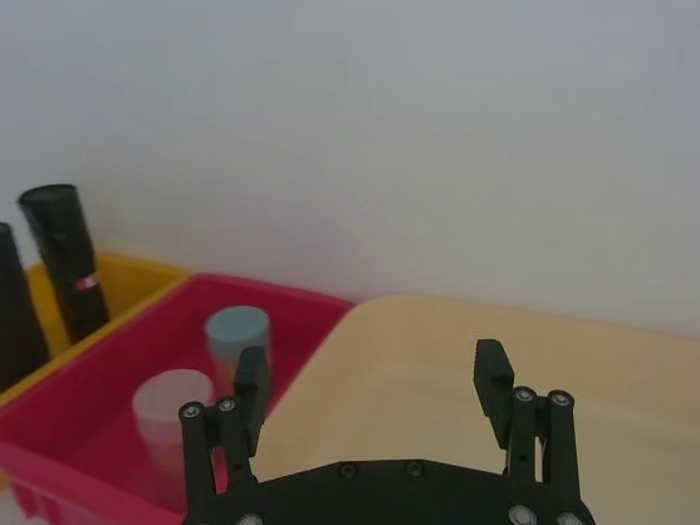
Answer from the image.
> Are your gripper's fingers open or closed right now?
My gripper's fingers are open, with a wide gap between them.
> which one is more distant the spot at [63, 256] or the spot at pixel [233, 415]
The spot at [63, 256]
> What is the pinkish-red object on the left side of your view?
It is an open plastic bin with a couple of cylindrical containers inside.
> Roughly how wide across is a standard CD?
A standard CD is about 12 centimetres across.
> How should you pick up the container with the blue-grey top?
Grip its sides gently and lift straight up.
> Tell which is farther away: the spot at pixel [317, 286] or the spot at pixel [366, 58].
The spot at pixel [317, 286]
